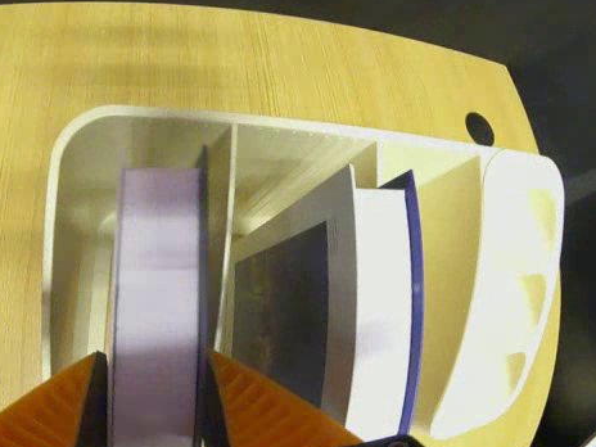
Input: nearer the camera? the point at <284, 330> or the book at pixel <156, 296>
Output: That's the book at pixel <156, 296>.
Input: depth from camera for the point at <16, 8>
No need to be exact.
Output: Around 34 centimetres.
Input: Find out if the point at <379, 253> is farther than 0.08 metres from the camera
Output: yep
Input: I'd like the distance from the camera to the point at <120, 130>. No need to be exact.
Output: Depth: 19 centimetres.
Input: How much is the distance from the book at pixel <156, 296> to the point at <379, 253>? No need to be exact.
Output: Best guess: 9 centimetres.
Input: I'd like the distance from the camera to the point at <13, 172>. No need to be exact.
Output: I'd say 32 centimetres.
